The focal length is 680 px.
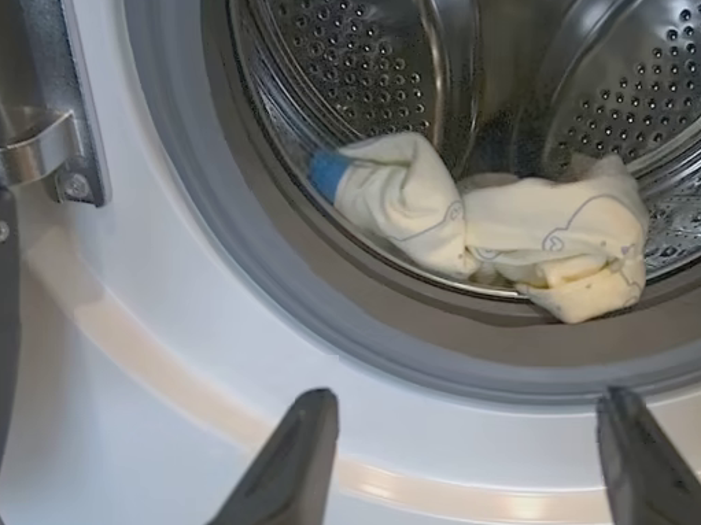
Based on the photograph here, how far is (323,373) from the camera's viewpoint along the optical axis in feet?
1.134

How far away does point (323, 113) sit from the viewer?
371mm

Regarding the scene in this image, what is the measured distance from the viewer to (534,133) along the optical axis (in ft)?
1.171

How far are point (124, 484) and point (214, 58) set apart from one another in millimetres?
258

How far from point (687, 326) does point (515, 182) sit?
0.120 metres

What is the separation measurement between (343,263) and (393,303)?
0.105 feet

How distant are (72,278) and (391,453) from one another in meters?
0.183

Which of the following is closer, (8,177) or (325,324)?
(8,177)

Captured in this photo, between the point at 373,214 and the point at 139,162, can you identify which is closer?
the point at 139,162

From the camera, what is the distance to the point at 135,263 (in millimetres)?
327

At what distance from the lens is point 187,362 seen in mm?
353

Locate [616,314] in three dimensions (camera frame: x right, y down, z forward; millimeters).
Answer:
(145, 29, 353)

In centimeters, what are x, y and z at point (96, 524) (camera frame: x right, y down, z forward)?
(-15.7, 16.4, 43.9)

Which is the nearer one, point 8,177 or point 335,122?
point 8,177

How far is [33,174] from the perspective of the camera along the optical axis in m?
0.273

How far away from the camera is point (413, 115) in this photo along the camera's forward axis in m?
0.366

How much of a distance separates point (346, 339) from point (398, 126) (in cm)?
12.2

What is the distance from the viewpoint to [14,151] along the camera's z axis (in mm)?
263

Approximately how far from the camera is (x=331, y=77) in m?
0.362

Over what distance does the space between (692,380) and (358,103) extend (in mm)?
225

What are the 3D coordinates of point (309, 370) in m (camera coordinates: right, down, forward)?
(-0.020, 0.056, 0.346)
